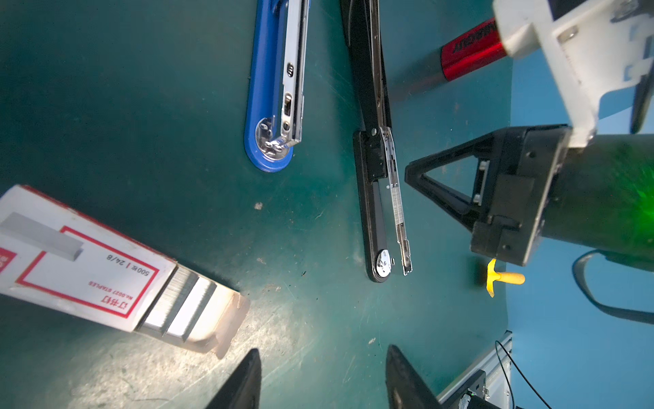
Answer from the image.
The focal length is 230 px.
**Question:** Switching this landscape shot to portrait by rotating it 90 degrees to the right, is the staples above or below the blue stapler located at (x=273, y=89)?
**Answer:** above

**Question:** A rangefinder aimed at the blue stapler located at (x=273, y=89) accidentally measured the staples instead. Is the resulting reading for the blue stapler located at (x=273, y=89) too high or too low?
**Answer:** too low

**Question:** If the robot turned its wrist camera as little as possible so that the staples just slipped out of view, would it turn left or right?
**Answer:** right

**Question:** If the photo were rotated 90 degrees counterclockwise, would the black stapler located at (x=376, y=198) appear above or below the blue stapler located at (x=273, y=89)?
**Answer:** above

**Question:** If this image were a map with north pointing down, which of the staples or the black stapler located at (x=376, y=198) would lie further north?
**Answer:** the staples

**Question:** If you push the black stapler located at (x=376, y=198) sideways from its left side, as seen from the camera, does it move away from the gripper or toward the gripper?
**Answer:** away from the gripper

